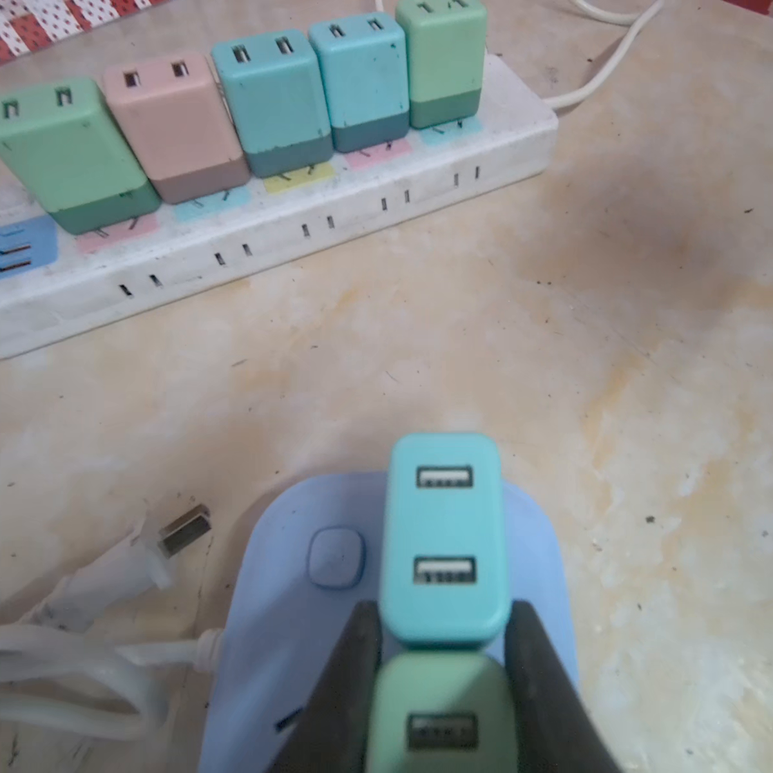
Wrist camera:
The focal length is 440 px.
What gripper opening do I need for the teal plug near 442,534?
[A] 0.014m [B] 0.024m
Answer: B
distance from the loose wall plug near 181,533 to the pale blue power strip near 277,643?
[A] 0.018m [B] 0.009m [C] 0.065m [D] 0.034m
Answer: C
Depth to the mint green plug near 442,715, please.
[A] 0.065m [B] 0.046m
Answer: A
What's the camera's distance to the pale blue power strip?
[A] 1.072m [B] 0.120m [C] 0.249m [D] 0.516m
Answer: B
